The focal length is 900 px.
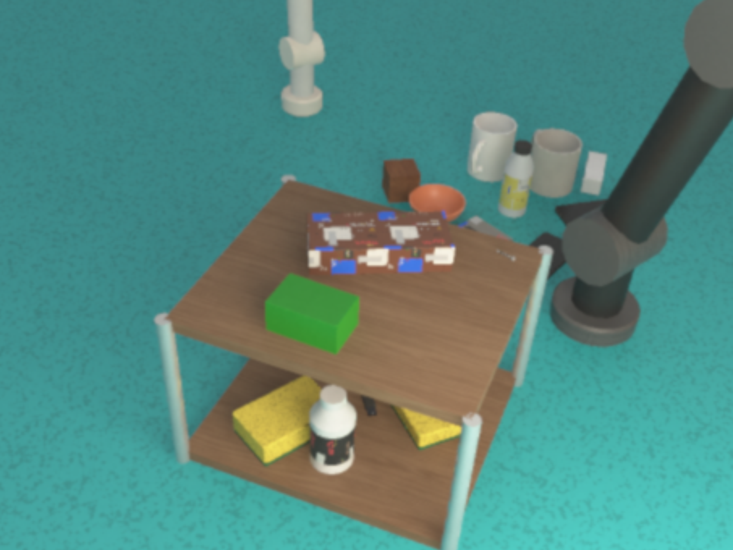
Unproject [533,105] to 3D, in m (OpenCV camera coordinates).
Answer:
(0.346, -0.351, 1.875)

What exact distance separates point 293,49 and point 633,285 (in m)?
0.76

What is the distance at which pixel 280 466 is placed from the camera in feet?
3.62

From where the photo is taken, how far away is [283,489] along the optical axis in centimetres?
108.5

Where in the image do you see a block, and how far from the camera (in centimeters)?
[400, 180], 155.1 centimeters

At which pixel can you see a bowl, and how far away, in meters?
(437,199), 1.572 meters

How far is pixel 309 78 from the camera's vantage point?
5.781ft

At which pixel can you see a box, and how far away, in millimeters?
(379,243), 1041 millimeters

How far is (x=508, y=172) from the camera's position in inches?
59.70

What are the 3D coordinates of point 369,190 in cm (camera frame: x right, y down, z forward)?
(0.6, -15.0, 160.6)

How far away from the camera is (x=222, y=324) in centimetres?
97.8

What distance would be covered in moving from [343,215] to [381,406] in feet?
0.89

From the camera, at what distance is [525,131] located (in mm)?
1791

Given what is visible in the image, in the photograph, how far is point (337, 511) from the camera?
3.511 ft

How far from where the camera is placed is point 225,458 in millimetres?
1110

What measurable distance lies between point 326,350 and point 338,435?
0.15 m

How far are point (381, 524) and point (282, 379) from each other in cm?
26.1
